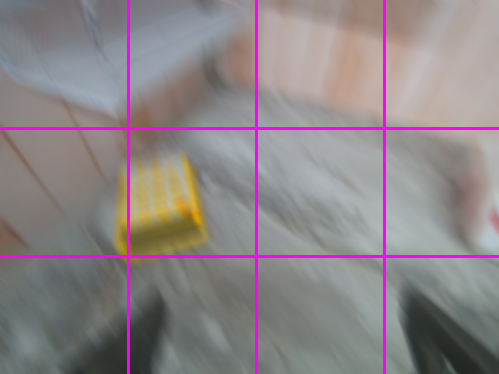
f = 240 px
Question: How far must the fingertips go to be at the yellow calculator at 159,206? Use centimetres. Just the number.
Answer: 25.2

